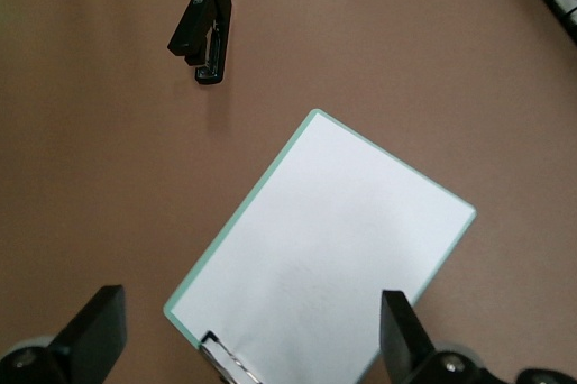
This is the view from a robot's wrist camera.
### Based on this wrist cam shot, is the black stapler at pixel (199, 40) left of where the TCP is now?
Yes.

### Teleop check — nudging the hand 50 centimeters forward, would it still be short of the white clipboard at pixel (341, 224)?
No.

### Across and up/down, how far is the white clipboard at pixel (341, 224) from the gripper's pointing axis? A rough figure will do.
8 centimeters to the right and 7 centimeters down.

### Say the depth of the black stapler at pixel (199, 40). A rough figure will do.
54 centimeters.

